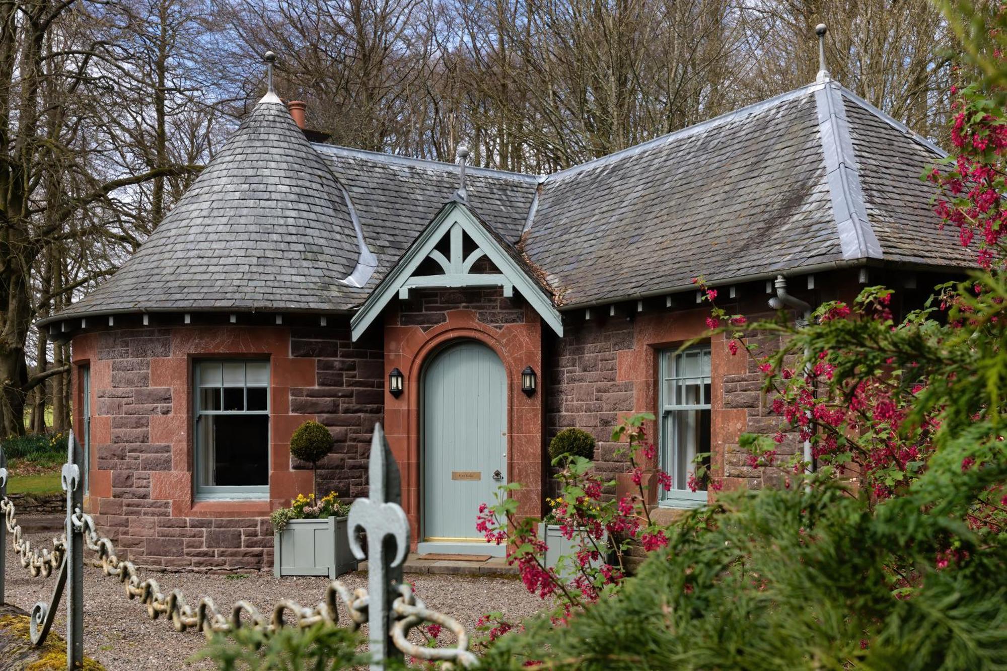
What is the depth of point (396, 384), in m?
12.230
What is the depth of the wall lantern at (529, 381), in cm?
1171.1
